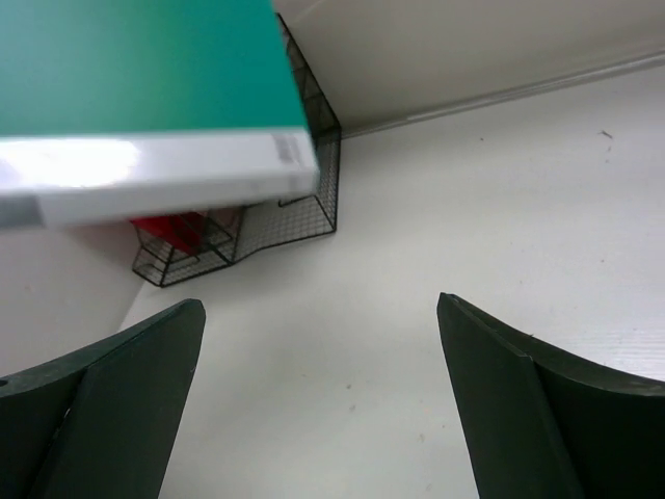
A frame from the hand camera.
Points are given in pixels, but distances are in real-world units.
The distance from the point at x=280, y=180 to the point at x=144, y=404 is 0.231 m.
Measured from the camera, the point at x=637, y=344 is 0.392 m away.
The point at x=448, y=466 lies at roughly 0.405 m from the camera.
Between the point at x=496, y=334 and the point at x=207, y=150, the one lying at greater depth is the point at x=207, y=150.
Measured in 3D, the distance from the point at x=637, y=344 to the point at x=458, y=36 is 0.507 m.
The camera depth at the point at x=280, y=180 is 0.315 m.
